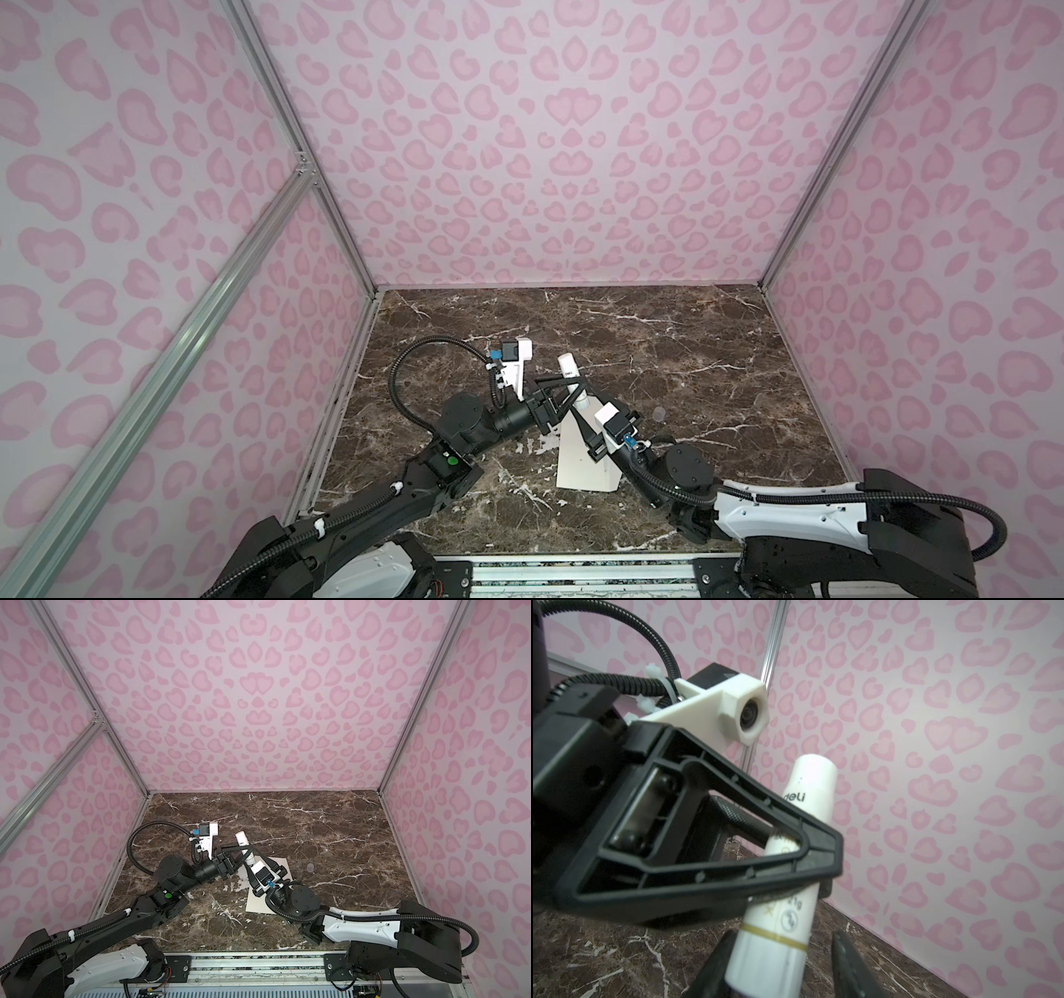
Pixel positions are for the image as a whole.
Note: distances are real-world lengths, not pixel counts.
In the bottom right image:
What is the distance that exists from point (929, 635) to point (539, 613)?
2.388 feet

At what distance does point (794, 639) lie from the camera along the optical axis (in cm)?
78.5

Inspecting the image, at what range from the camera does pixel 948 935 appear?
0.54 m

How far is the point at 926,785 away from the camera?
574 mm

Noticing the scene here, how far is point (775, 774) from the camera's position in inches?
31.81

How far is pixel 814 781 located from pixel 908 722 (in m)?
0.60

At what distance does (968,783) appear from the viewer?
0.53 m

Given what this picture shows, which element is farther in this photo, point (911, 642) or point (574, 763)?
point (911, 642)

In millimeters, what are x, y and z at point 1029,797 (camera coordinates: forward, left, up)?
(484, -465, 3)

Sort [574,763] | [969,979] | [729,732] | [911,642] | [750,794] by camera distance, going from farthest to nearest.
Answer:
[911,642], [969,979], [729,732], [750,794], [574,763]

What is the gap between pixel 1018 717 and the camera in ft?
1.64

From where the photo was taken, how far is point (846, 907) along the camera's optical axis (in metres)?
0.65

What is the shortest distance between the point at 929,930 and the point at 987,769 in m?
0.37

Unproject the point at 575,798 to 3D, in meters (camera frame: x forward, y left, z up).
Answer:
(0.062, 0.066, 0.000)

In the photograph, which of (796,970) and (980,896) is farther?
(980,896)

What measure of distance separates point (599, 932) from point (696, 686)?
0.44 metres

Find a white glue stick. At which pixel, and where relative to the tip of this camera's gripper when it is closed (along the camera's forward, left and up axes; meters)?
(778, 920), offset (-0.021, -0.001, 0.014)

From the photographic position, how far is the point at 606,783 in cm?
7.1
